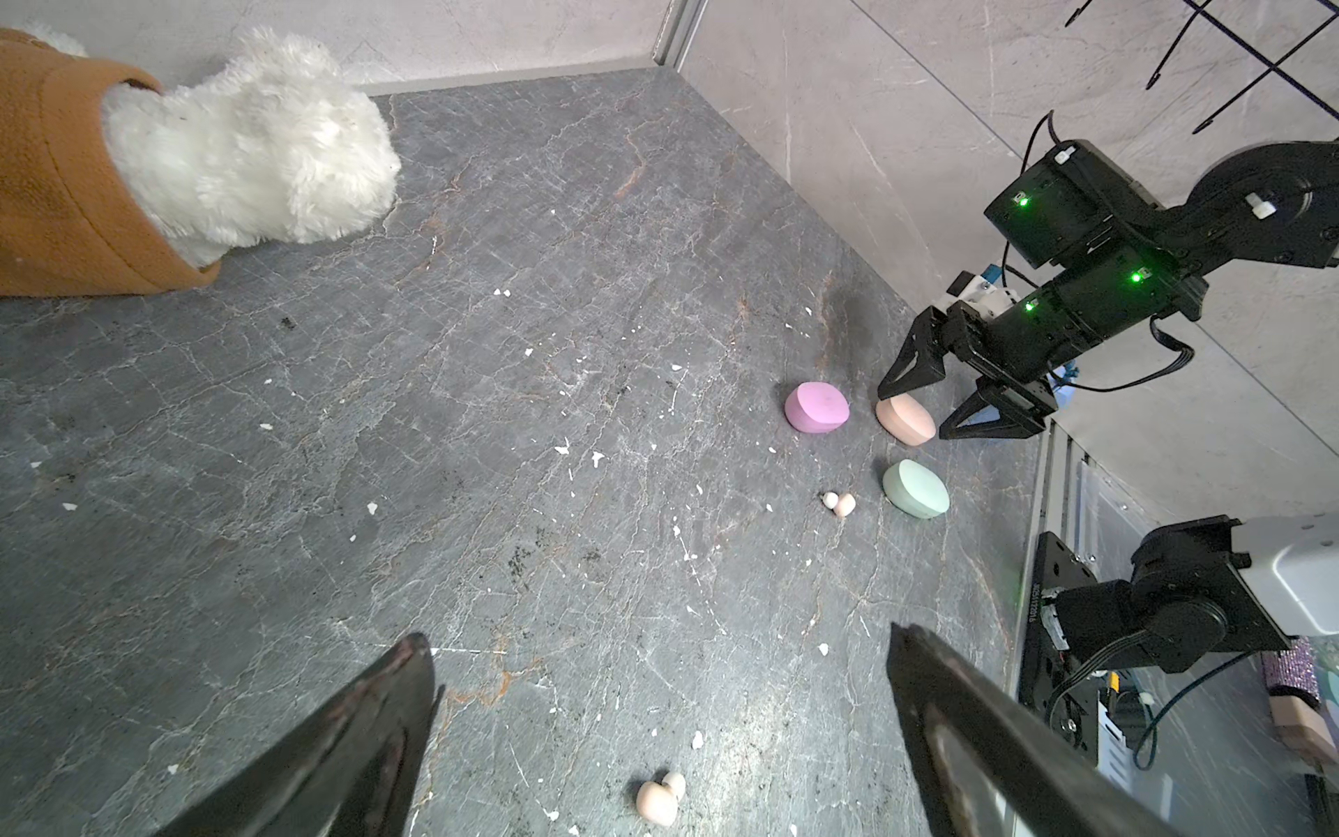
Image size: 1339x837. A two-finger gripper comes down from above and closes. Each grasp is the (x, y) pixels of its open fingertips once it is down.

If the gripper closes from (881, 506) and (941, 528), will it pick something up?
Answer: No

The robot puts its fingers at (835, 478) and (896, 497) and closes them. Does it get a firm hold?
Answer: No

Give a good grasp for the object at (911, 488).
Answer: [[892, 449], [913, 541]]

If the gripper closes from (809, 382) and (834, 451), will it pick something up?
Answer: Yes

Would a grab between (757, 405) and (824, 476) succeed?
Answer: No

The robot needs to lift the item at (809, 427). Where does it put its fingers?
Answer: [[803, 453], [815, 378]]

